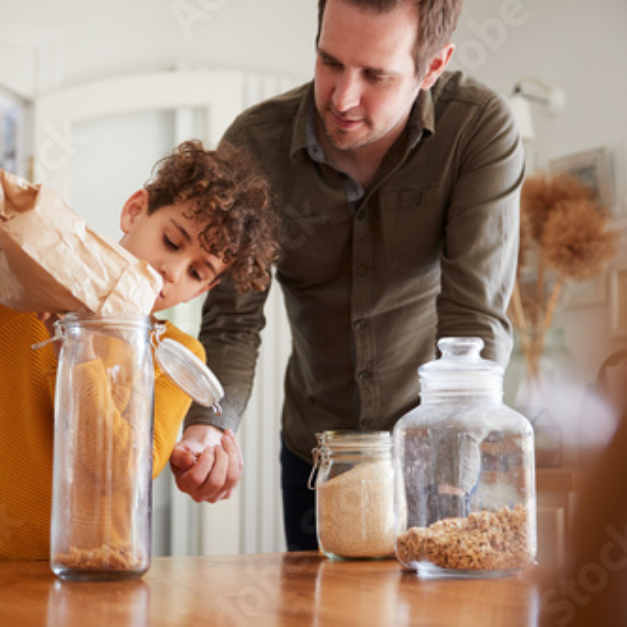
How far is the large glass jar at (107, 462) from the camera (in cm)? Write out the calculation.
Edge pixels: (106, 319), (99, 577)
True size ≈ 20.5 cm
Apparent size = sqrt((106 - 99)^2 + (577 - 319)^2) = 258 px
Focal length ≈ 970 px
Distance = focal length * true size / apparent size = 970 * 20.5 / 258 = 77.1 cm
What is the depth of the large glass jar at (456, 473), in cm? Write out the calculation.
Edge pixels: (462, 338), (467, 577)
True size ≈ 21.8 cm
Apparent size = sqrt((467 - 462)^2 + (577 - 338)^2) = 239 px
Distance = focal length * true size / apparent size = 970 * 21.8 / 239 = 88.5 cm
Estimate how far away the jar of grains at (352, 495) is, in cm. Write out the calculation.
Edge pixels: (350, 431), (354, 559)
True size ≈ 13.3 cm
Apparent size = sqrt((354 - 350)^2 + (559 - 431)^2) = 128 px
Distance = focal length * true size / apparent size = 970 * 13.3 / 128 = 100.8 cm
